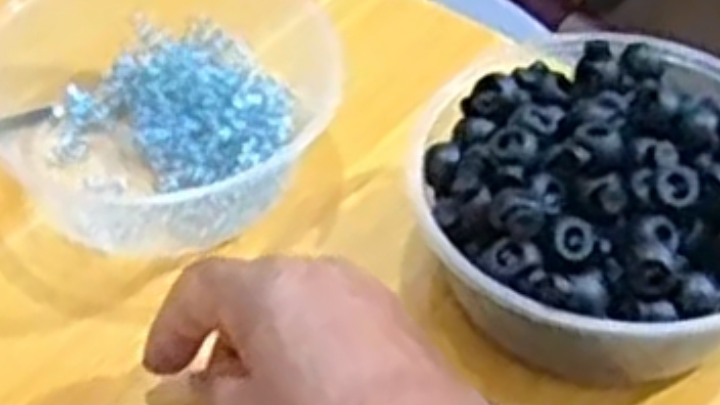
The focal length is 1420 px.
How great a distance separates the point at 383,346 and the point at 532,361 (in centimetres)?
10.6

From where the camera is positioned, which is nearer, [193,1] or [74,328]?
[74,328]

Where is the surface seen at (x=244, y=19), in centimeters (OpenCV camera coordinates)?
(-4.8, -7.6, 58.4)

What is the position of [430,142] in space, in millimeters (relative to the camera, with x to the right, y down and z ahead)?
(26, -22, 524)

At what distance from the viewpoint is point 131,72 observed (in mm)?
591

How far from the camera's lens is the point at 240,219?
55.1cm

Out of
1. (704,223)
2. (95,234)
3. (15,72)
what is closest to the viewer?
(704,223)

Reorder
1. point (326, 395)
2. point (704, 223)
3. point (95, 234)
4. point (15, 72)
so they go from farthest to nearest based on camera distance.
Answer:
1. point (15, 72)
2. point (95, 234)
3. point (704, 223)
4. point (326, 395)

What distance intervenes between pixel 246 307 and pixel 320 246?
141 mm

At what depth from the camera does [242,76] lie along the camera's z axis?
58.3cm

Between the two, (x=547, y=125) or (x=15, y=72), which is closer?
(x=547, y=125)

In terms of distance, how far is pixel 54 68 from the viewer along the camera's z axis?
0.61 m

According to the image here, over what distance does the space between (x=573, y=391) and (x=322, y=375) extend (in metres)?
0.13

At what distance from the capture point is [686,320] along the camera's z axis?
469 millimetres

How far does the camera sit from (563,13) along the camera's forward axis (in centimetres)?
122.1

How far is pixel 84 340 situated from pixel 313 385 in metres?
0.14

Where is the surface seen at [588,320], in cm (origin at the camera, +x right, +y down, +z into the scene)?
(7.2, 3.7, 45.5)

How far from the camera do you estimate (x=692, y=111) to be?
1.707ft

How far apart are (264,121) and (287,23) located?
0.04 m

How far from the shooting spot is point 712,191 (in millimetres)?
483

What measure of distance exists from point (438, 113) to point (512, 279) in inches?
3.41

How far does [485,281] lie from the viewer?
470mm

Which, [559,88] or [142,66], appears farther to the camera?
[142,66]
